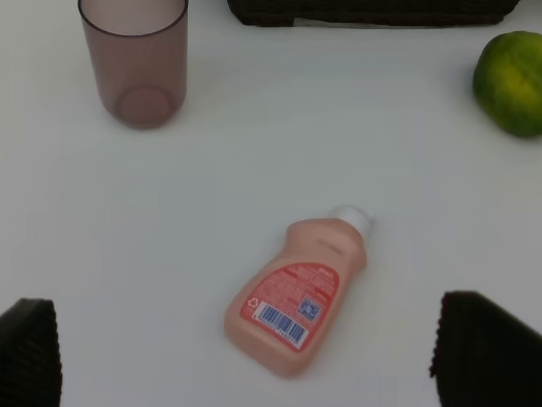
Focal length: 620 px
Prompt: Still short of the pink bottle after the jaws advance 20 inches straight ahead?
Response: No

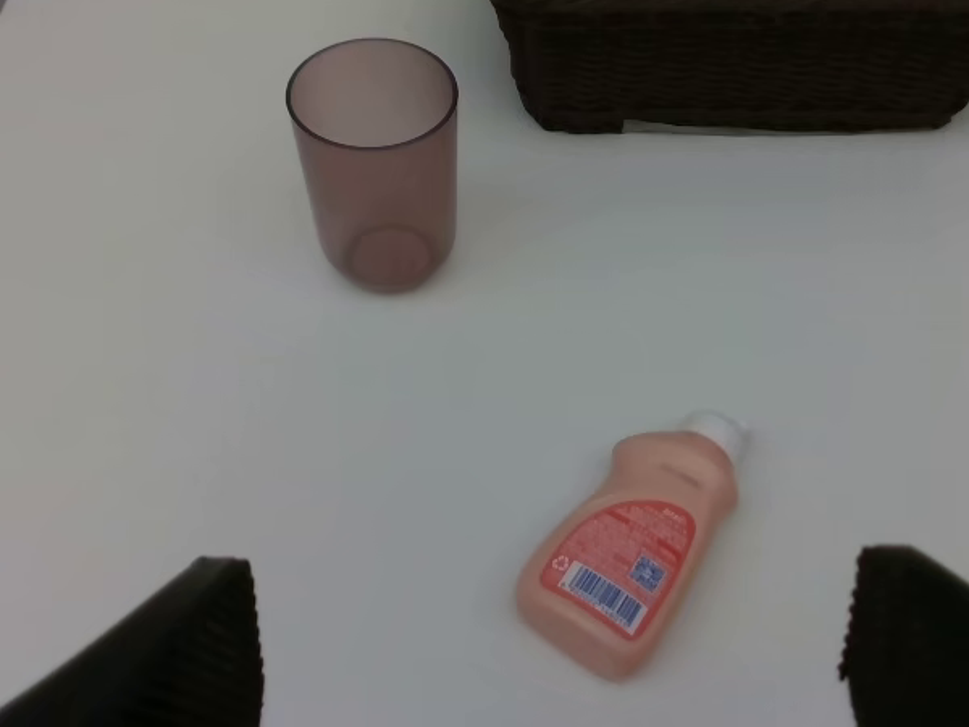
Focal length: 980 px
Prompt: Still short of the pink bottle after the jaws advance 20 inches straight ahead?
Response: No

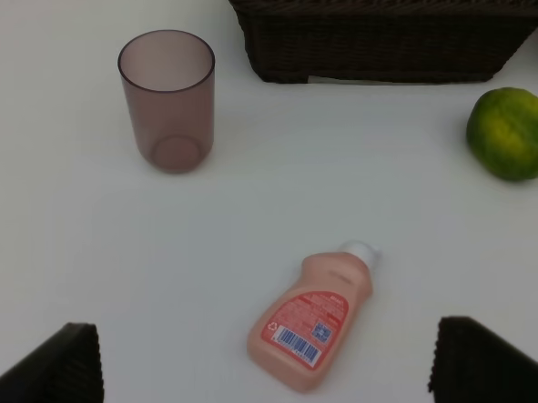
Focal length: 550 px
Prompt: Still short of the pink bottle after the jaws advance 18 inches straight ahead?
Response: No

